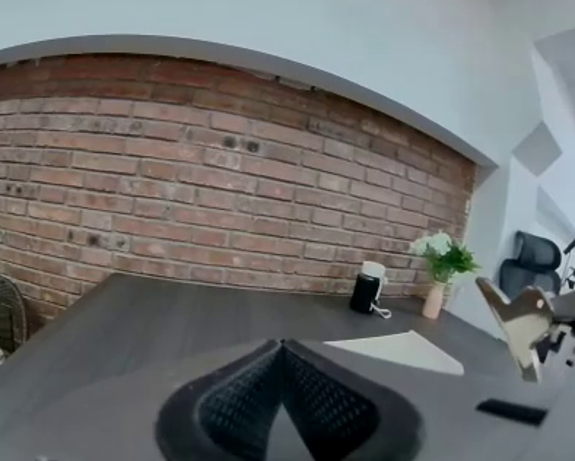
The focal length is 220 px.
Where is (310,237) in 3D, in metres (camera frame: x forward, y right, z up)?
(0.723, 0.075, -0.022)

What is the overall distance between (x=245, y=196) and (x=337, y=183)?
12.12 inches

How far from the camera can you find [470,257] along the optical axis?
602 millimetres

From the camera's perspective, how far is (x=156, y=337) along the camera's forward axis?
1.179 ft

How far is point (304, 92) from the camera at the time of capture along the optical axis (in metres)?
0.643

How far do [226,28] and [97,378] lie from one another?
778mm

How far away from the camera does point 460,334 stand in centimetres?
56.3

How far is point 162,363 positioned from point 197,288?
321 millimetres

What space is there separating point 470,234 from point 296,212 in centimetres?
88.5

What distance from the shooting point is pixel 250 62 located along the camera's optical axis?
515 mm

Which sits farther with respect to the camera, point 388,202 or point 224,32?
point 388,202

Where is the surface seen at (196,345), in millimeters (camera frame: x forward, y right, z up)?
(374, -173, -221)

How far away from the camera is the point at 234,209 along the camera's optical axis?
2.123ft

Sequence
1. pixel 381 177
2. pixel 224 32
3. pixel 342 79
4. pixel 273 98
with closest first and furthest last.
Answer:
pixel 224 32
pixel 342 79
pixel 273 98
pixel 381 177

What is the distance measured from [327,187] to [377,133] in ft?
0.939

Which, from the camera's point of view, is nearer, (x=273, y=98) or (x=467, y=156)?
(x=273, y=98)

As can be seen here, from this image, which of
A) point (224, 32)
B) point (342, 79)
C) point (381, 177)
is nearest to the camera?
point (224, 32)

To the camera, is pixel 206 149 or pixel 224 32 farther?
pixel 206 149

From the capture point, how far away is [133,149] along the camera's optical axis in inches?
21.32

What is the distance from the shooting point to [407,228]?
2.716 feet

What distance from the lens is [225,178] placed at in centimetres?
62.6

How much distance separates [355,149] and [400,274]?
53.9cm

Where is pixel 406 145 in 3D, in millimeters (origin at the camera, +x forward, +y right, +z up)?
(771, 465, 332)
